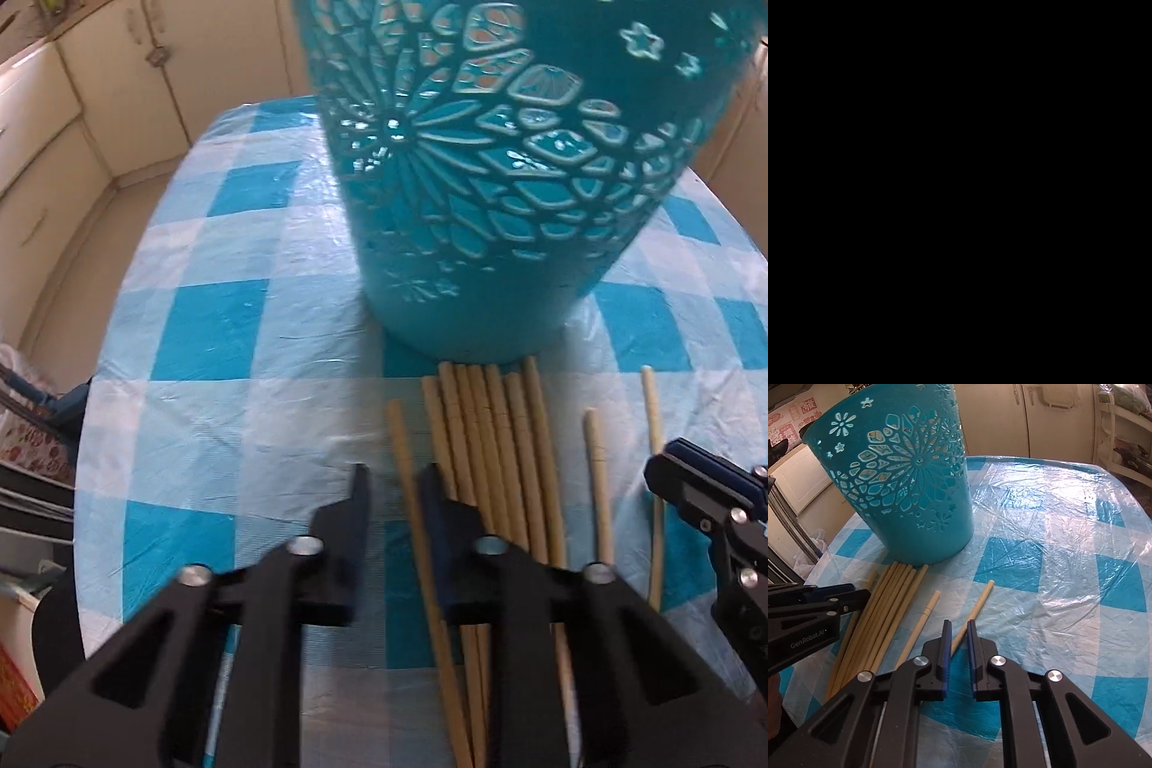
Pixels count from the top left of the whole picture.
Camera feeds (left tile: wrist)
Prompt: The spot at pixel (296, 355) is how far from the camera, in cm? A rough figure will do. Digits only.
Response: 15

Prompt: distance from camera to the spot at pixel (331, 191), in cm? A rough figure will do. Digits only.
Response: 20

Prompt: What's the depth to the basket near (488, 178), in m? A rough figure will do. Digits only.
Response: 0.06

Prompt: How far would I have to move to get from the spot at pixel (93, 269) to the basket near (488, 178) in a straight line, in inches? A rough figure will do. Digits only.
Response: 47

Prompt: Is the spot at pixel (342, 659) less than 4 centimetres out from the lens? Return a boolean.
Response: false

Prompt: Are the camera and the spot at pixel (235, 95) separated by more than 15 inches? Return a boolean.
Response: true

